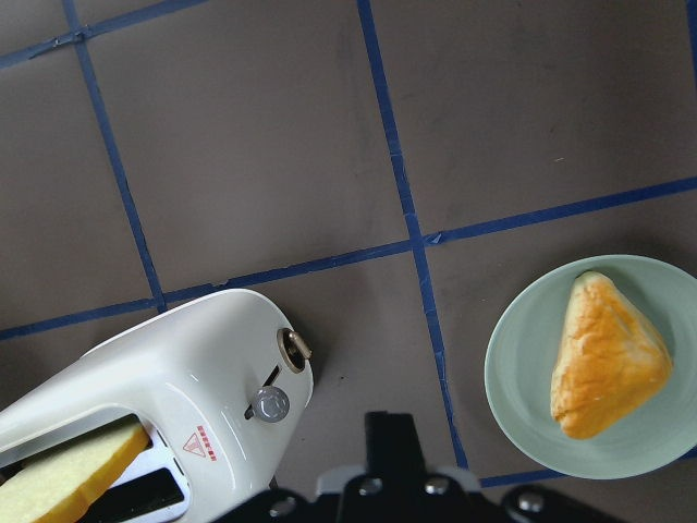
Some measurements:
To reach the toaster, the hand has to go left.
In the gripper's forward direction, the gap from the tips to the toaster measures 16 centimetres.
